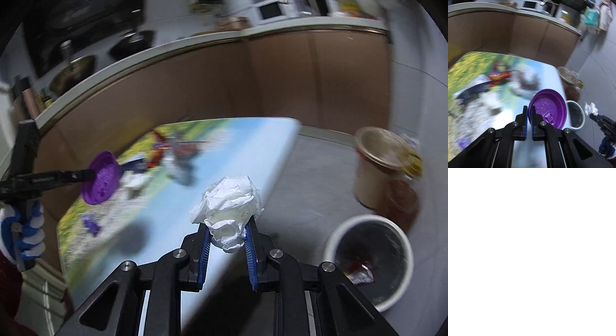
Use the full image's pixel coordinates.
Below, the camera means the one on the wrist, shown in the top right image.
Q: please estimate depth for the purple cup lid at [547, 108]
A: 13.6 centimetres
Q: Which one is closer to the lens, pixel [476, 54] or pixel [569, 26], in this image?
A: pixel [476, 54]
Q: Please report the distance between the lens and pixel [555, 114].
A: 13.5 centimetres
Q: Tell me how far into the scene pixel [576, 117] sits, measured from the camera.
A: 57.8 centimetres
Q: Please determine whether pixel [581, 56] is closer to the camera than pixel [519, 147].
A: no
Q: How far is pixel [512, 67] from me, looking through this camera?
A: 35.8 centimetres
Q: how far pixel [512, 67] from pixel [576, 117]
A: 64.6 centimetres
